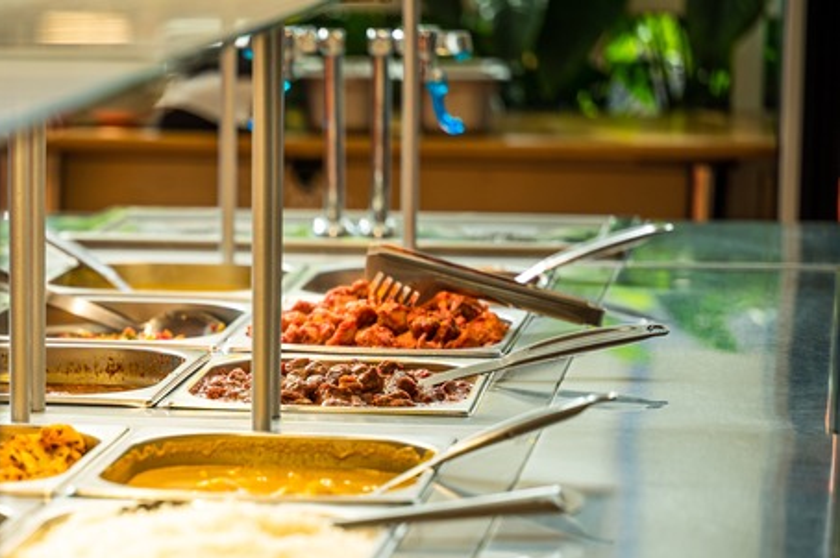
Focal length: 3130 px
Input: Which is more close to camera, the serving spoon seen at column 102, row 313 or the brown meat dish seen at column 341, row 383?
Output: the brown meat dish
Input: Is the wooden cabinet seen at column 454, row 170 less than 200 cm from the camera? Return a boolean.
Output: false
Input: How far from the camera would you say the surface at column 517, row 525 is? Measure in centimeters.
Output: 215.6 cm
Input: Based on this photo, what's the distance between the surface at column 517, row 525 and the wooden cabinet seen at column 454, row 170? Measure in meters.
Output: 2.779 m
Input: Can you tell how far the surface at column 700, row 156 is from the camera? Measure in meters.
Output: 4.818 m
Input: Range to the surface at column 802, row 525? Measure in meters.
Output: 2.162 m
